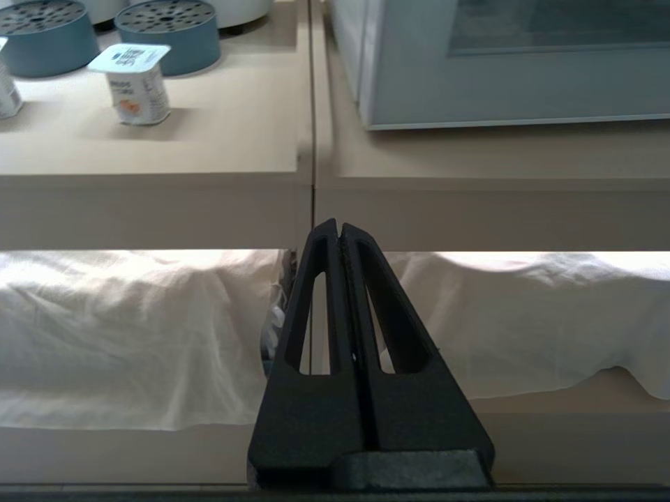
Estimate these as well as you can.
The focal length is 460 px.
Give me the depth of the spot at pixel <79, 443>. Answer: 32.3 in
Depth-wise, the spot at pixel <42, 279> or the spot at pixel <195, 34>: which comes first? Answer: The spot at pixel <195, 34>
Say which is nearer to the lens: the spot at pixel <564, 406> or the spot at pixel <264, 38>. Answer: The spot at pixel <264, 38>
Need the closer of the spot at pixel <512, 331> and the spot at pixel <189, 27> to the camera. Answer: The spot at pixel <189, 27>
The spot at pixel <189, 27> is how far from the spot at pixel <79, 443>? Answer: 29.9 in
